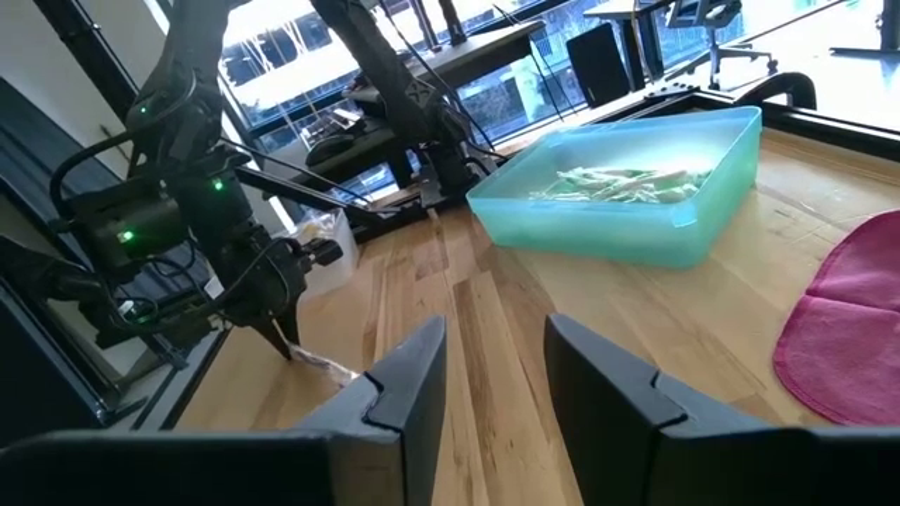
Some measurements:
(1) If this photo were cut into a left photo and a right photo, which one, left or right, would the teal bin located at (657, 234) mostly be missing from?
Solution: left
(2) To fix the centring error on the teal bin located at (657, 234), should the camera be rotated right or left?
Solution: right
